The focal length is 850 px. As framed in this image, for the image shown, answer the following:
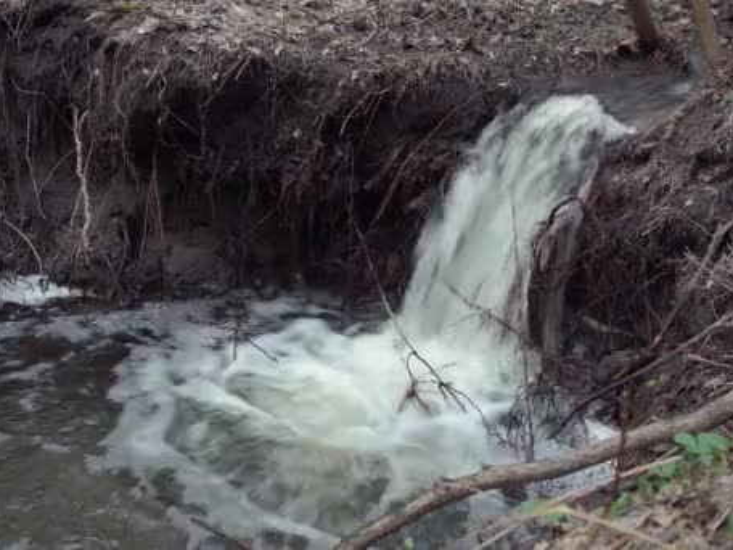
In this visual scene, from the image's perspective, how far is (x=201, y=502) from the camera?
14.6 feet

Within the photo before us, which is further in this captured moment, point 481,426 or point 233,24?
point 233,24

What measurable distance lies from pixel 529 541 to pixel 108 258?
4.46 metres

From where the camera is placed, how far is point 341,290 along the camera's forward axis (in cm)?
702

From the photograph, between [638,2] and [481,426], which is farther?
[638,2]

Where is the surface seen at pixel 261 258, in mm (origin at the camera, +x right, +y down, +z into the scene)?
(-880, -141, 7108)

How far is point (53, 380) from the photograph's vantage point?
5.58m

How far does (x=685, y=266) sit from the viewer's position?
4.70 meters

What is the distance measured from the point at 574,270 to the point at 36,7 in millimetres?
4623

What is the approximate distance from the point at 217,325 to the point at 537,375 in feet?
8.53

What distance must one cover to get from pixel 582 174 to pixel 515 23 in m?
2.47

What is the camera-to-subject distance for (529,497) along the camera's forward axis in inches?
172

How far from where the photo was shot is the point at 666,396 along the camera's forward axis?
4.08 meters

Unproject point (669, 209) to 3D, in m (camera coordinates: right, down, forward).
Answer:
(1.81, -0.39, 5.04)

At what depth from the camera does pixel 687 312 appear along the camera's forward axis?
473cm

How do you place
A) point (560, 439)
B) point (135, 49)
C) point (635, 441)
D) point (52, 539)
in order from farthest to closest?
point (135, 49)
point (560, 439)
point (52, 539)
point (635, 441)

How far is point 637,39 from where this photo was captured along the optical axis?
7177mm

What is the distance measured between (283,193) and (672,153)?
295cm

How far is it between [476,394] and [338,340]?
132 cm

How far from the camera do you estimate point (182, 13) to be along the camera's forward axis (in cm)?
678

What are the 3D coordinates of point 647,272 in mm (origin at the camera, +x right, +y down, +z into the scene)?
(1692, -15, 5092)

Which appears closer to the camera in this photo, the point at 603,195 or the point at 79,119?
the point at 603,195

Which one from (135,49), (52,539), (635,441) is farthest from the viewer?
(135,49)
